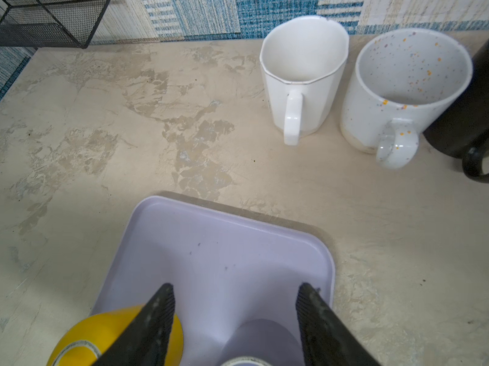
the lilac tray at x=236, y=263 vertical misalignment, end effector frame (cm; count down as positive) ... 10.9
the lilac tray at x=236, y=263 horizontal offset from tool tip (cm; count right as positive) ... 0.3
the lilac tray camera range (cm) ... 25.0
